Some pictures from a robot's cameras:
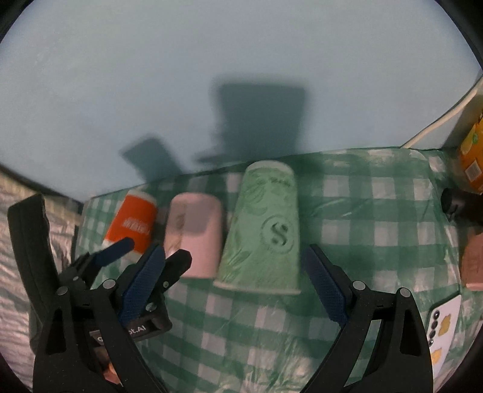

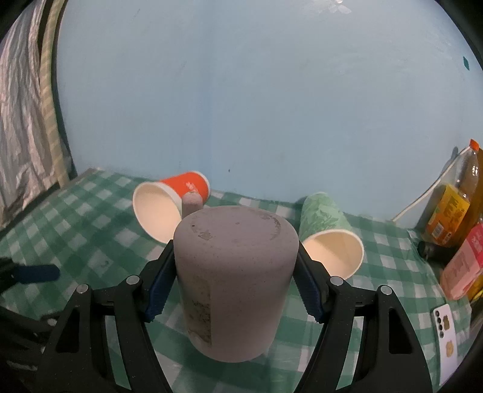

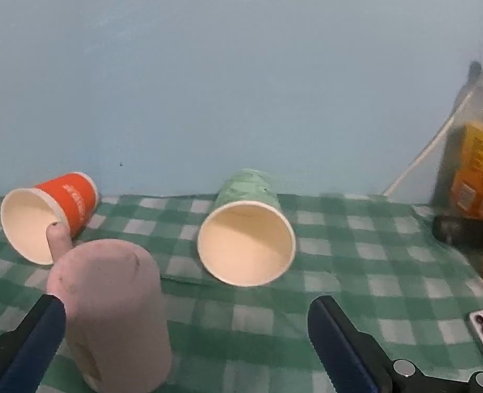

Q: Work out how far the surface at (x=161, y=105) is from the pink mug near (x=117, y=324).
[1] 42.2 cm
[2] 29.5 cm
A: 2
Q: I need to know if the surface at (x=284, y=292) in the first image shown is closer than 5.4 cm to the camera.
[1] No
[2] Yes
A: 1
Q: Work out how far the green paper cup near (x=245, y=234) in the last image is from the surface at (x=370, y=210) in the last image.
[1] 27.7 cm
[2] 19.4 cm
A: 2
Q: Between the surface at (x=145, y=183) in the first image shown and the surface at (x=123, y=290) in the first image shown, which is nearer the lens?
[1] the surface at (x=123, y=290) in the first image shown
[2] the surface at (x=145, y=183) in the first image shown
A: 1
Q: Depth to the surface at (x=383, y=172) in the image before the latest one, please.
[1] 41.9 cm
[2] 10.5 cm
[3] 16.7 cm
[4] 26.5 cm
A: 4
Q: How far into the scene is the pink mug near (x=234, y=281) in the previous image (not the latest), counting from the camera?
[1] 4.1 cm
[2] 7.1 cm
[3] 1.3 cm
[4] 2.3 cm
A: 2
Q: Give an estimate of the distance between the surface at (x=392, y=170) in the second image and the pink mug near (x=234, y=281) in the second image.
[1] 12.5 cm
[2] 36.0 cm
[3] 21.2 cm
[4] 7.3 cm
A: 2
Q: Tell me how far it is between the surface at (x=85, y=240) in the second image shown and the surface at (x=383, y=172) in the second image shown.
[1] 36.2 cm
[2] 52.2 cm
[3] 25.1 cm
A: 2
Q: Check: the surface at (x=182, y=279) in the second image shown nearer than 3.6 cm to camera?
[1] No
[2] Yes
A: 1
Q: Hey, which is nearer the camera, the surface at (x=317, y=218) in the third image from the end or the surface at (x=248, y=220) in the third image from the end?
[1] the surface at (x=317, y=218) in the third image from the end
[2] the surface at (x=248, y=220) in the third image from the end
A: 2
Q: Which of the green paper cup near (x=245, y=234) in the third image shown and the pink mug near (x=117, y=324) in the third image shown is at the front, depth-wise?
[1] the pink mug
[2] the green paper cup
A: 1
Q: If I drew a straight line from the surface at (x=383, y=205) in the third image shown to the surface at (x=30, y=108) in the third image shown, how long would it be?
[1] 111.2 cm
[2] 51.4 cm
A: 2
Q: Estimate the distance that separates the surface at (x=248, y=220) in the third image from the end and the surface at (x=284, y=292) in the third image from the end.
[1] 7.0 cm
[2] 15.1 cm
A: 1
